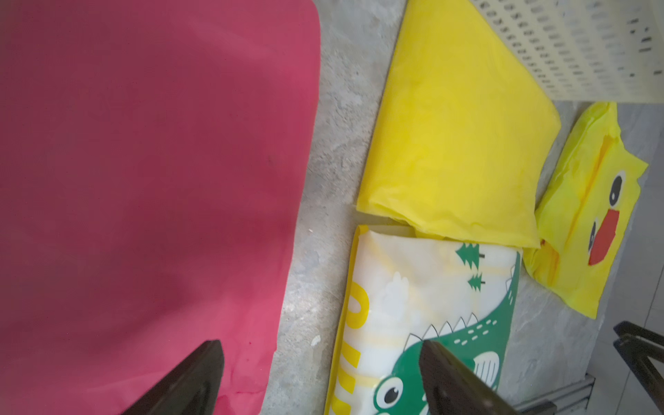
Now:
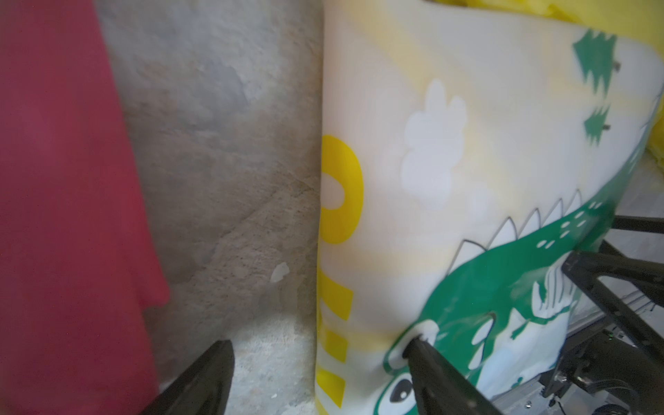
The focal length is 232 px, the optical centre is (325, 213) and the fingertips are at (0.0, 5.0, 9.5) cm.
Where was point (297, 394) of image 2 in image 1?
out of view
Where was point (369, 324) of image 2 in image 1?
[367, 371]
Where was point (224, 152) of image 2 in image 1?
[306, 283]
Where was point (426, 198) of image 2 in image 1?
[391, 317]
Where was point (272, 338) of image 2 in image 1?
[304, 378]
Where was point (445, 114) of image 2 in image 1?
[400, 283]
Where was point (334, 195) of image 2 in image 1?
[356, 307]
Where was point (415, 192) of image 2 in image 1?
[386, 314]
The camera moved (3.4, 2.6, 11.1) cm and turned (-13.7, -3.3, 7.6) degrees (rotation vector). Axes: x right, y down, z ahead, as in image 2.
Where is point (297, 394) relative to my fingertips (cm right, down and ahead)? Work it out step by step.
In image 1: out of view, so can't triangulate
Estimated depth ≈ 12.5 cm
Right of the camera ≈ -1.5 cm
Down from the camera ≈ 9.1 cm
From the fingertips = (right, down, depth) - fingertips = (-1.5, 9.1, 12.5) - (0.0, 5.0, 9.5) = (-1.5, 4.1, 3.0) cm
Between the fingers? no
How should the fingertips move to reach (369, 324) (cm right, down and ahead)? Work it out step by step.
In image 1: (367, 371)
Lens distortion: small, but non-square pixels can throw off triangulation
Estimated depth ≈ 8.7 cm
Right of the camera ≈ 1.7 cm
Down from the camera ≈ 3.9 cm
From the fingertips = (right, down, depth) - fingertips = (1.7, 3.9, 8.7) - (0.0, 5.0, 9.5) = (1.7, -1.1, -0.8) cm
Between the fingers? maybe
